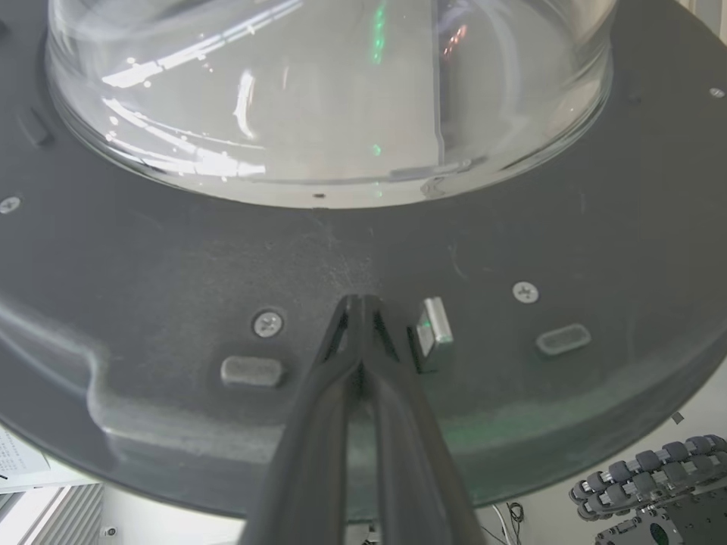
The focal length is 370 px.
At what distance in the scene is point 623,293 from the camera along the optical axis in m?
0.121

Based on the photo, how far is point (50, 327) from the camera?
104 millimetres

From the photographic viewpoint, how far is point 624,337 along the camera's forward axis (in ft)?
0.375

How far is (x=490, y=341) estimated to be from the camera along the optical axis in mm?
113
